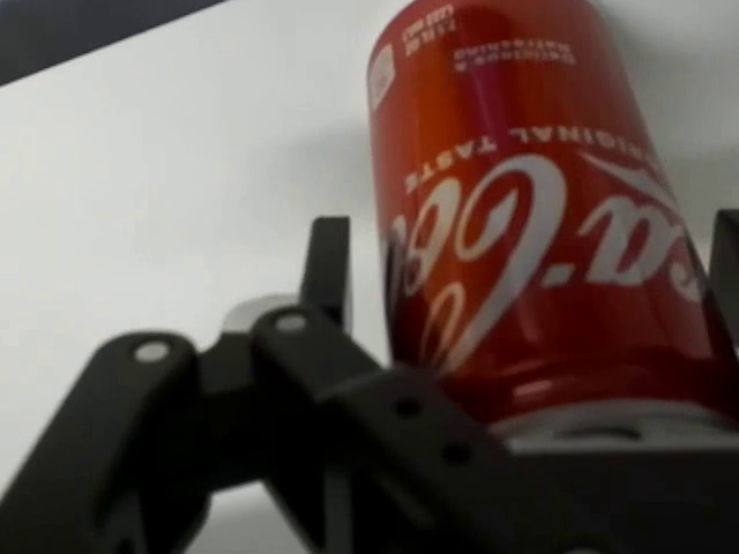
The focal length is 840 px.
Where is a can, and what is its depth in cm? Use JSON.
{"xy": [520, 125], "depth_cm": 14.9}
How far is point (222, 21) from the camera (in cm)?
18.5
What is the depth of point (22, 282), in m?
0.244
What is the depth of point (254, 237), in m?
0.235
